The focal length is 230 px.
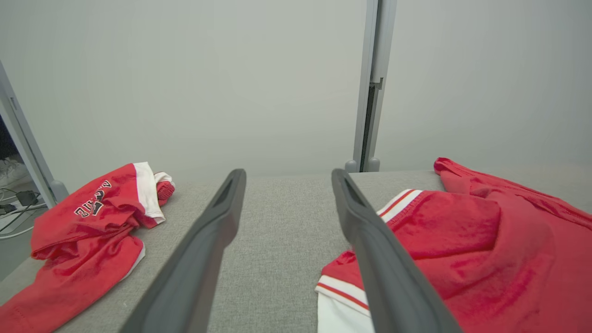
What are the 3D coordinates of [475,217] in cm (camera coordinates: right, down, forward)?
(16.8, 5.2, 20.4)

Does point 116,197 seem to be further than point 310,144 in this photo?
No

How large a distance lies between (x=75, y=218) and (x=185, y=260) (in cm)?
32.4

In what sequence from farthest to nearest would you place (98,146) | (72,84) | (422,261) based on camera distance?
(98,146) > (72,84) > (422,261)

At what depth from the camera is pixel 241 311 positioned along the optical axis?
197 millimetres

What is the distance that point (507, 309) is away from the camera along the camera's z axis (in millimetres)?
170

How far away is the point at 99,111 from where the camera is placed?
2.039 ft

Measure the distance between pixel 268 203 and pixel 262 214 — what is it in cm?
2.7

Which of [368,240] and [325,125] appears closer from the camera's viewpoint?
[368,240]

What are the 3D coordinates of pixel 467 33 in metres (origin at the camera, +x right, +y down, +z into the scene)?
(0.493, -0.363, 0.619)

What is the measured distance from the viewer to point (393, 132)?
2.417 ft

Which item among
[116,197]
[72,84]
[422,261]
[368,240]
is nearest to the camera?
[368,240]

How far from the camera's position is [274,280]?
22.3 cm

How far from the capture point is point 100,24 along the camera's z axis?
1.758ft

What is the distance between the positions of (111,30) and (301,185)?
622mm

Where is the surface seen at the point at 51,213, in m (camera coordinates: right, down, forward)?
(-0.312, 0.068, 0.273)

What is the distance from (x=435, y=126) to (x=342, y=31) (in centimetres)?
43.2

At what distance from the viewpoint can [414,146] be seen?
0.762 meters

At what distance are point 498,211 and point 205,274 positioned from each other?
0.250 m

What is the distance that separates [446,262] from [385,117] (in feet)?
1.957

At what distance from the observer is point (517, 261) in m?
0.178

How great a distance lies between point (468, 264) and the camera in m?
0.180
